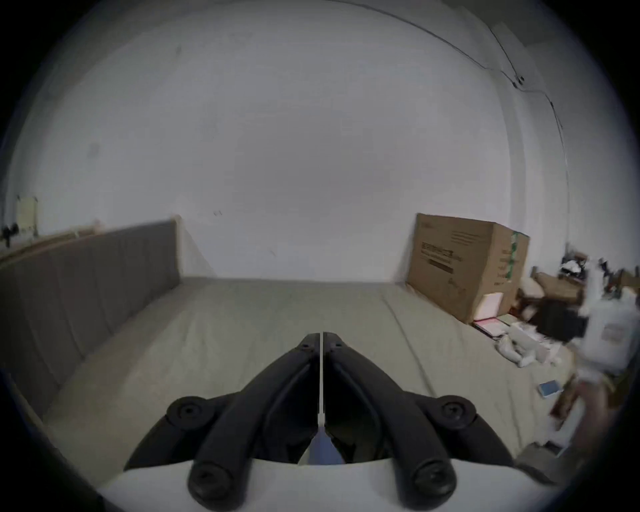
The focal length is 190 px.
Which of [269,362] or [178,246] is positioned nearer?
[269,362]

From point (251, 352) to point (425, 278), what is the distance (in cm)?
104.9

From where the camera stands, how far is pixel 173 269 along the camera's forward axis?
85.7 cm

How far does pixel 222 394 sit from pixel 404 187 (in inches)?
53.17

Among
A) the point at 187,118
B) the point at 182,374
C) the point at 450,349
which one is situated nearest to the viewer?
the point at 182,374

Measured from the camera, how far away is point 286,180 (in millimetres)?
988

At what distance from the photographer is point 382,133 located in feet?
3.285

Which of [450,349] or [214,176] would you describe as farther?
[214,176]

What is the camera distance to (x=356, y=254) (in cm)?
116.4

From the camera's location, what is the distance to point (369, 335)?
0.634 metres

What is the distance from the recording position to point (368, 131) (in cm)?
98.6

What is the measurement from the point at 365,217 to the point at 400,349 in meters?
0.790

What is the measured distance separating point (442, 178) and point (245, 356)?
156.3cm

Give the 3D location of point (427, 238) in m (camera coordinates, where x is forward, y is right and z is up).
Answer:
(1.076, 0.682, 0.119)

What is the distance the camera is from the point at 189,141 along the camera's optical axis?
814 millimetres

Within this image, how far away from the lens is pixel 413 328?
681mm

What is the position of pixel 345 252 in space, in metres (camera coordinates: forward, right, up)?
(1.147, 0.154, 0.029)

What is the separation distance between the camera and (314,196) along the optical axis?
40.82 inches

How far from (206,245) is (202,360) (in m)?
0.760

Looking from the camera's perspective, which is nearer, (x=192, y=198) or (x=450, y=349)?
(x=450, y=349)

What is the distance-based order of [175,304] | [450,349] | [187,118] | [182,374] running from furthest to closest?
[187,118] > [175,304] > [450,349] > [182,374]

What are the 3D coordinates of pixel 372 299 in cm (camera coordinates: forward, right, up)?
(94.0, 27.2, -22.2)

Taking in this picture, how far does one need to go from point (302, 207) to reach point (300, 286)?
443 mm
